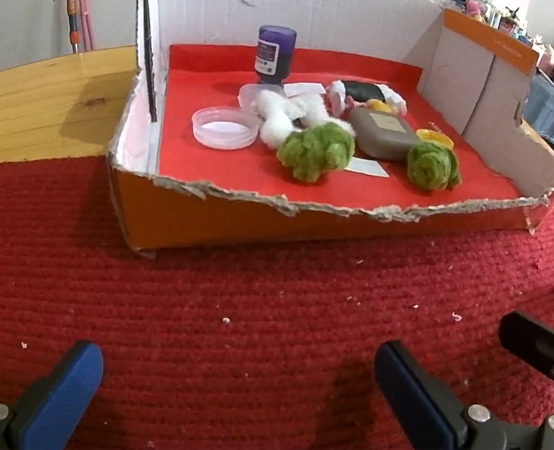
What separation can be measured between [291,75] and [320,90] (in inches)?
1.31

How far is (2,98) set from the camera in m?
0.234

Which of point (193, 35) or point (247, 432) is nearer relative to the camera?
point (247, 432)

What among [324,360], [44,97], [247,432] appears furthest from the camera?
[44,97]

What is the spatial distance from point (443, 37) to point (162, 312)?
13.81 inches

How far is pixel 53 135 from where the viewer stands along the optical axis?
0.192m

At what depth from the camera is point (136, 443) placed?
0.082m

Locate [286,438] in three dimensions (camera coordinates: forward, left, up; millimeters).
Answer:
(93, -5, -70)

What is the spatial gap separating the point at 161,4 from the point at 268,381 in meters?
0.272

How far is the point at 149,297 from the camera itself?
0.395 feet

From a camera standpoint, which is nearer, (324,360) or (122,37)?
(324,360)

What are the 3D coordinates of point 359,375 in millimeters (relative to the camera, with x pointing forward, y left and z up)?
(112, -32, -56)

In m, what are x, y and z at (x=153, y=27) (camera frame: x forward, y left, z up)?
(0.181, 0.078, 0.135)

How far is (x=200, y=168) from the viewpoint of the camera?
6.64 inches

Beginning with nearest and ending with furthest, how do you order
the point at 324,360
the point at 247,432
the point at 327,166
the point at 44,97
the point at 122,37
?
the point at 247,432 < the point at 324,360 < the point at 327,166 < the point at 44,97 < the point at 122,37

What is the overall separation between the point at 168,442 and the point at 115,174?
0.091m

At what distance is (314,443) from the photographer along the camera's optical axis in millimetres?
93

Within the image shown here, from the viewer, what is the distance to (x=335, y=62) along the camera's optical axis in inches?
11.30

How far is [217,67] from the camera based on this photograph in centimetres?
26.3

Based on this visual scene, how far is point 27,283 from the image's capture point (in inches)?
4.40

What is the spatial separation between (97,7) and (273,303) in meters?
1.274

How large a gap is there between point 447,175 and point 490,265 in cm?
5.9

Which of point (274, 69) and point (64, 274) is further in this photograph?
point (274, 69)
